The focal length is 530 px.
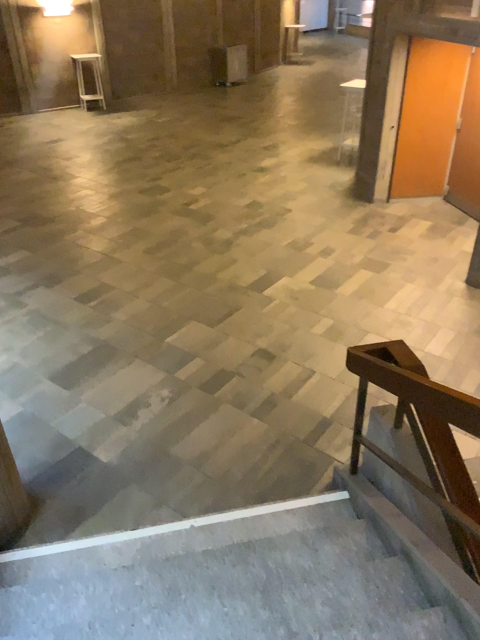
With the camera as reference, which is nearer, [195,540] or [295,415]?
[195,540]

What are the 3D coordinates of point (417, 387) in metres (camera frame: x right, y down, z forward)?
(0.70, 0.29, 2.10)

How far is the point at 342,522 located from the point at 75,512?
4.99 feet

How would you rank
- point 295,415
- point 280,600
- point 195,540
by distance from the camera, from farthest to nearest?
point 295,415, point 195,540, point 280,600

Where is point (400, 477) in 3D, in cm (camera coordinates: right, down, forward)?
(86, 88, 284)

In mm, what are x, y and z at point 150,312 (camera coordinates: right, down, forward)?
(-837, -5, 4996)

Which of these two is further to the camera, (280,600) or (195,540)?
(195,540)

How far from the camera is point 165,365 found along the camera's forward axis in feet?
14.1

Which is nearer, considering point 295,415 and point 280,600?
point 280,600

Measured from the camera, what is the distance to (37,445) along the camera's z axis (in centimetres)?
355

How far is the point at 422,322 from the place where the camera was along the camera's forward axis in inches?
188

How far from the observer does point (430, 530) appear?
2539 millimetres

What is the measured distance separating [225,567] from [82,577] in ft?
2.21

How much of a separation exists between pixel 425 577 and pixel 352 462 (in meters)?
0.83

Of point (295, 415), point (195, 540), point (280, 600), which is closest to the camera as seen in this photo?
point (280, 600)

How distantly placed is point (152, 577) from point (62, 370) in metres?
2.20

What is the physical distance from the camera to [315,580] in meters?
2.31

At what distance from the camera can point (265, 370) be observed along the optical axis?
4.23 meters

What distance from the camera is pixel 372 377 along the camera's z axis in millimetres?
2486

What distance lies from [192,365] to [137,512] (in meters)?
1.46

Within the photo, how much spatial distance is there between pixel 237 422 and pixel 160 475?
2.26ft

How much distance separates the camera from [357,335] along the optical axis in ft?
15.1

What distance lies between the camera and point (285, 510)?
2.95m
